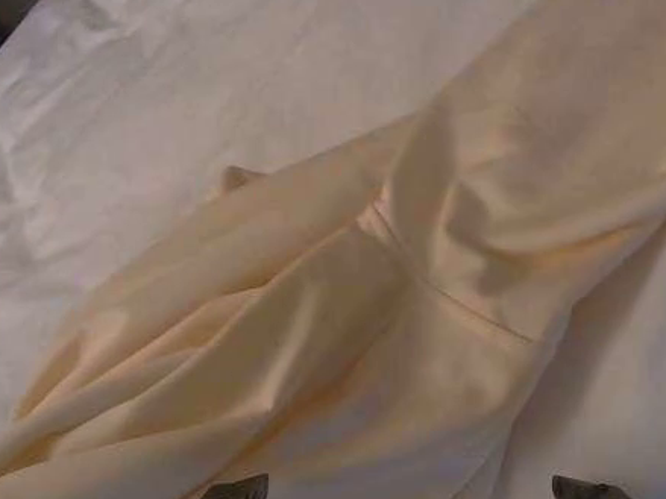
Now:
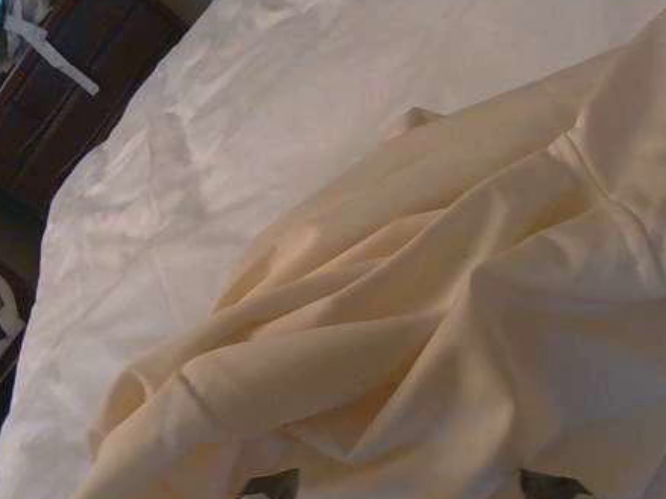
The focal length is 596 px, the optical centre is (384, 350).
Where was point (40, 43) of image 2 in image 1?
out of view
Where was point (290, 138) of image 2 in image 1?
[119, 179]
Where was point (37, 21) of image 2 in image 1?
out of view
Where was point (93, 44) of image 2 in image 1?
out of view
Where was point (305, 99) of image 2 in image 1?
[132, 135]
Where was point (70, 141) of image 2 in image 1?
out of view
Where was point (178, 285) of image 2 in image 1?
[4, 345]
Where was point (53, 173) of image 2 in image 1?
out of view
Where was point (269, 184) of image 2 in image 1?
[99, 229]
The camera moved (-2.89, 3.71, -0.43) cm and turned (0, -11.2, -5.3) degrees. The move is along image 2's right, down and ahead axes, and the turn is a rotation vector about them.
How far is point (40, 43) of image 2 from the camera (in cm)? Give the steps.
Match in image 1: out of view, so can't triangulate
Depth ≈ 250.0 cm
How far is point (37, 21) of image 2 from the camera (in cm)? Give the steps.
Match in image 1: out of view, so can't triangulate
Depth ≈ 250.4 cm
